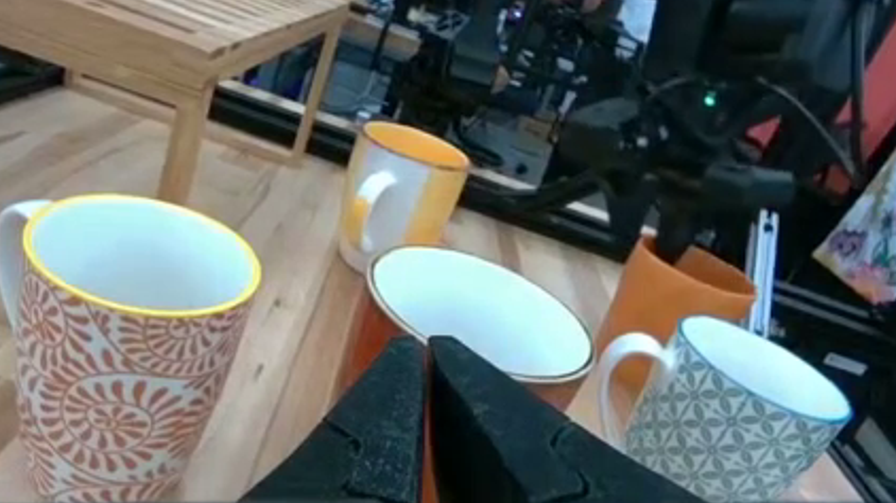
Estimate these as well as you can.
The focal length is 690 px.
If this photo were flipped left to right, would the brown-orange mug at (436, 291) appear to the left or right of the handle at (3, 264)?
Left

If a tool must reach the handle at (3, 264) from the side facing the brown-orange mug at (436, 291), is that right or left, from the camera's view?
Right

